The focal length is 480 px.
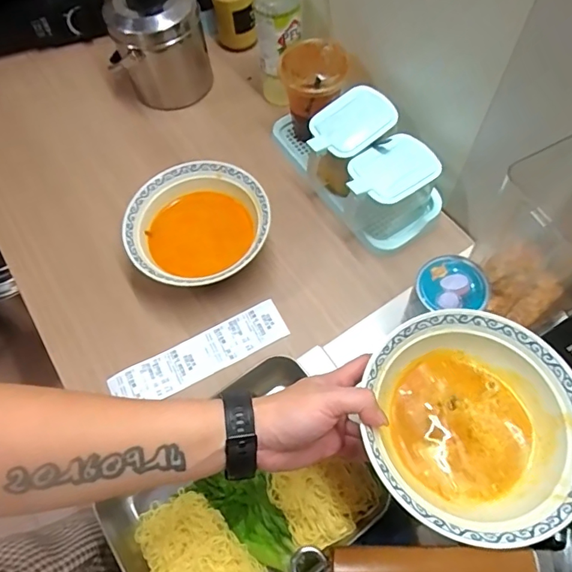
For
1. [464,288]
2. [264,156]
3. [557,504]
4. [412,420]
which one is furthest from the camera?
[264,156]

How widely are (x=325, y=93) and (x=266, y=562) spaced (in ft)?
1.854

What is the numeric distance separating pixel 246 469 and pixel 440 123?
19.39 inches

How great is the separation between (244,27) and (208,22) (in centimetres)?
7.0

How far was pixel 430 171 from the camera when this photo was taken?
592mm

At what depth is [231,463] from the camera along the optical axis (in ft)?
1.242

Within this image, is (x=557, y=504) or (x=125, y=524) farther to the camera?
(x=125, y=524)

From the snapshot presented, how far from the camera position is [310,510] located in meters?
0.481

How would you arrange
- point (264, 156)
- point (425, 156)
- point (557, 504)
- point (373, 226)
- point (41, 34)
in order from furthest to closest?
point (41, 34), point (264, 156), point (373, 226), point (425, 156), point (557, 504)

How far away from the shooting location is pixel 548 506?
369mm

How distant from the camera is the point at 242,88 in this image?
32.78 inches

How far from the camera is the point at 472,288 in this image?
485mm

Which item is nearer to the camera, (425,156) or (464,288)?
(464,288)

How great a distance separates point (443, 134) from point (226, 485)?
50.5 cm

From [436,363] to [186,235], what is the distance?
36.6cm

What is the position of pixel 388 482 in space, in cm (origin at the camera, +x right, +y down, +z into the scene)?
(7.9, 15.2, 37.0)

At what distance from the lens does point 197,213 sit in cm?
65.5

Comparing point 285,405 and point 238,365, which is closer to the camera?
point 285,405

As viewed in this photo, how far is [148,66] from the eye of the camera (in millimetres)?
746

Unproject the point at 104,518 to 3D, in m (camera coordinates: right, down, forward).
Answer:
(-0.186, 0.238, 0.493)

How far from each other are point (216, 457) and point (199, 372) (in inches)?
9.15

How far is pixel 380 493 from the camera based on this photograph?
0.495m

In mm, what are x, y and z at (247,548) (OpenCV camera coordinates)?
(-38, 263, 482)
